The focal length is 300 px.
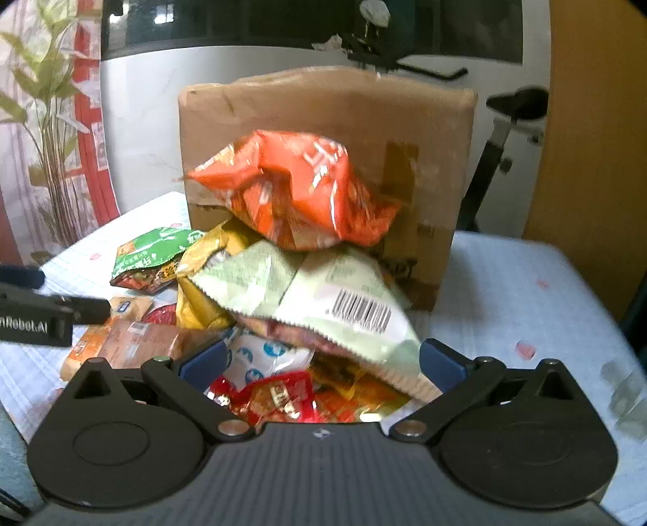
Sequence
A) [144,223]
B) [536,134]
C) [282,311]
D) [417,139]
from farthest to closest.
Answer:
[536,134], [144,223], [417,139], [282,311]

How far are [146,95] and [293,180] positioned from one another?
1200 millimetres

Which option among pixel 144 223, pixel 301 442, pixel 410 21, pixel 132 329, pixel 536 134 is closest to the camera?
pixel 301 442

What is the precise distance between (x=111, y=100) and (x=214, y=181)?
3.847 ft

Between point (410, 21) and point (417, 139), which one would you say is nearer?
point (417, 139)

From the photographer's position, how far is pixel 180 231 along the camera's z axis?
1.055 ft

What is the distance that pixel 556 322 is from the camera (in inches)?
11.52

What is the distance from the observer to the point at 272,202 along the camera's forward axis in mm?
172

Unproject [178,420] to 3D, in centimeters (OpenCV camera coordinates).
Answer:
(-3.1, 3.3, 5.5)

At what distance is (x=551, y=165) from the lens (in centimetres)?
45.5

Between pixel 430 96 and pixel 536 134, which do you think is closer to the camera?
pixel 430 96

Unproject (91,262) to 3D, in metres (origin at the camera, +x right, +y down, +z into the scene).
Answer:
(-0.382, -0.010, 0.397)

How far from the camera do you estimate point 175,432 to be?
51 millimetres

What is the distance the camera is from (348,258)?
19.3 cm

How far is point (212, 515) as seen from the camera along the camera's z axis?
32 mm

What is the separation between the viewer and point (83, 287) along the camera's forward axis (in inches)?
13.43

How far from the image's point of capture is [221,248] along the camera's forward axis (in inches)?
8.17

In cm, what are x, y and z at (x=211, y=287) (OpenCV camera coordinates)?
(-7.1, 1.2, 18.6)

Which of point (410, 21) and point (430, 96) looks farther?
point (410, 21)

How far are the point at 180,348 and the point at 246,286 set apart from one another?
0.069 metres

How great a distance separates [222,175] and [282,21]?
158.0 centimetres

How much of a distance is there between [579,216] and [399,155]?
49.4 centimetres

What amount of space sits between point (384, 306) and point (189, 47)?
4.397 ft
